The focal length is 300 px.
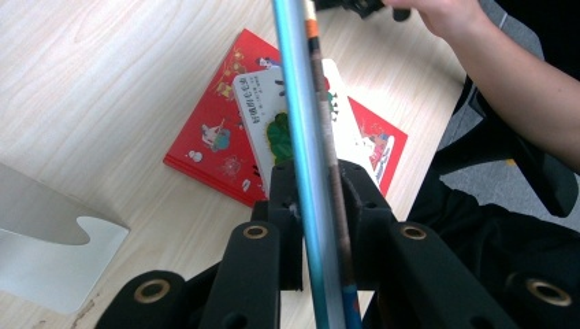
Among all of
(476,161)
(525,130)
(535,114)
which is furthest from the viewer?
(476,161)

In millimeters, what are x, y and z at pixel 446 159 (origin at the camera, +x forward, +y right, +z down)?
(642, 340, -11)

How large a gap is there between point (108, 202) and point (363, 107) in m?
0.301

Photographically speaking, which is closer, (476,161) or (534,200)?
(476,161)

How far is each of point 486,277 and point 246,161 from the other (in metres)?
0.369

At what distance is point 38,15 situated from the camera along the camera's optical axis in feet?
0.926

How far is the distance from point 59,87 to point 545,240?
2.075 ft

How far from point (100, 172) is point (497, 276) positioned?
19.83 inches

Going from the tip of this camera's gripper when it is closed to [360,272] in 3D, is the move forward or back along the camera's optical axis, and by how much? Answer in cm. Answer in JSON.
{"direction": "back", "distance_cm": 3.7}

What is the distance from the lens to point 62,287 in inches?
10.23

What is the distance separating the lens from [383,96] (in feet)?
1.312

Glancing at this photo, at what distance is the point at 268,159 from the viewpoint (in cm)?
31.1

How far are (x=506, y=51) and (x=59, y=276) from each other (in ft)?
1.688

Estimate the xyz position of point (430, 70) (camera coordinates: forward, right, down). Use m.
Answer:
(0.433, 0.205, -0.138)

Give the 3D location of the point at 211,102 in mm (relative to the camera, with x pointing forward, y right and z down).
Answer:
(314, -83, -66)

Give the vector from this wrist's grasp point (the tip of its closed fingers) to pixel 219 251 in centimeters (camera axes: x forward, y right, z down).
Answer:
(19.4, -8.3, 8.2)

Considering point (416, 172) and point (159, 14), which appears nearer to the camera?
point (159, 14)

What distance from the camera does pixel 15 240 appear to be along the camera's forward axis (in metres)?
0.253

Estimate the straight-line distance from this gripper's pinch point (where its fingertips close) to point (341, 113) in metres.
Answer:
0.249

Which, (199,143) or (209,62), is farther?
(209,62)

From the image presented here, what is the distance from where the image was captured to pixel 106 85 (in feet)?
0.961

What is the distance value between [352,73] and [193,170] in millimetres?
235

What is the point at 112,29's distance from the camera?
11.88 inches

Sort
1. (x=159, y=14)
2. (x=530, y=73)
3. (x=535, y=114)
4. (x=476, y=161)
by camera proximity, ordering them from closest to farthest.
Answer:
(x=159, y=14), (x=530, y=73), (x=535, y=114), (x=476, y=161)

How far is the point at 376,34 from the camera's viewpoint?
0.410 meters

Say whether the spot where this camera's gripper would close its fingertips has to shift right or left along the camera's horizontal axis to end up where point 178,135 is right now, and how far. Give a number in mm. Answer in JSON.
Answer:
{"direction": "left", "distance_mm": 122}

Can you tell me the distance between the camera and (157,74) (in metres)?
0.310
